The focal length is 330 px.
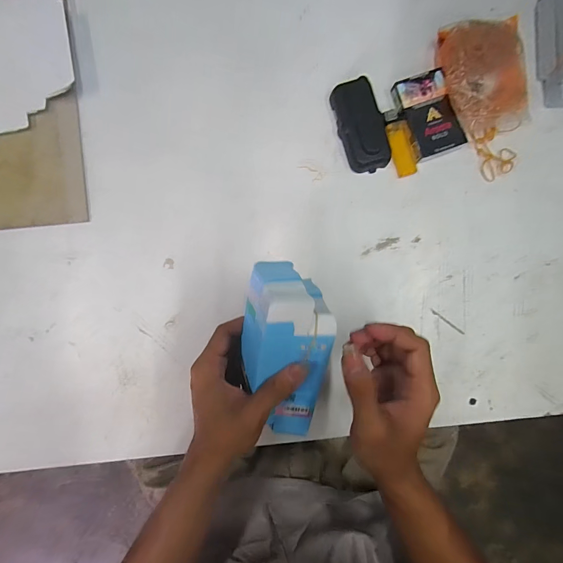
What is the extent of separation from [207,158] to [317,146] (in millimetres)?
137

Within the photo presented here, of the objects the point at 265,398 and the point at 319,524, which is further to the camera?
the point at 319,524

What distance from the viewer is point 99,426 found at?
0.382 m

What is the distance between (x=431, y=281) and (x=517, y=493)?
1.462m

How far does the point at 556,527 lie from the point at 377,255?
1.533 meters

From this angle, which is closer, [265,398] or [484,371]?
[265,398]

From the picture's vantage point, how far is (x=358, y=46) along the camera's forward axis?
42.0cm

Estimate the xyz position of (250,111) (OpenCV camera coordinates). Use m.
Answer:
(-0.040, -0.212, 0.427)

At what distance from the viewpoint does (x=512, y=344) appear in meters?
0.415

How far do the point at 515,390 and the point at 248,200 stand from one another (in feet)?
1.333

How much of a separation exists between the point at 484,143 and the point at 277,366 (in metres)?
0.385

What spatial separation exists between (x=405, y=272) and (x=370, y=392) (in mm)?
215

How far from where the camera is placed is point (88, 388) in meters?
0.385

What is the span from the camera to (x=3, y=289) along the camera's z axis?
383mm

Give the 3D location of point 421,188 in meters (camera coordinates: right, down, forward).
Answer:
(0.174, -0.115, 0.425)

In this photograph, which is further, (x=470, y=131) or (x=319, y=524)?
(x=470, y=131)

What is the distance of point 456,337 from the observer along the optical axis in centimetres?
41.5

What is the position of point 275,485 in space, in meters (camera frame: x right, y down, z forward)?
(-0.008, 0.260, 0.406)

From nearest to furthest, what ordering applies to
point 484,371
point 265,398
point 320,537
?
point 265,398
point 320,537
point 484,371

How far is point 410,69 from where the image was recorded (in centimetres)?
41.9

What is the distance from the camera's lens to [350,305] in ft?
1.357

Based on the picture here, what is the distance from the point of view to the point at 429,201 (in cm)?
42.6

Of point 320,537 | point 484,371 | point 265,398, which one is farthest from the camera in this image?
point 484,371
